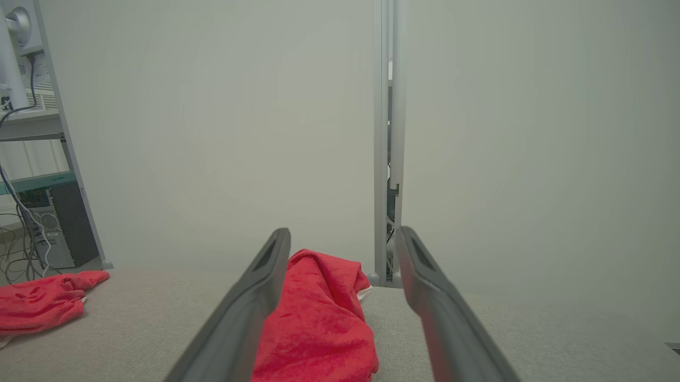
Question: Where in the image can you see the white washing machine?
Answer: This image doesn't seem to have a white washing machine in it.

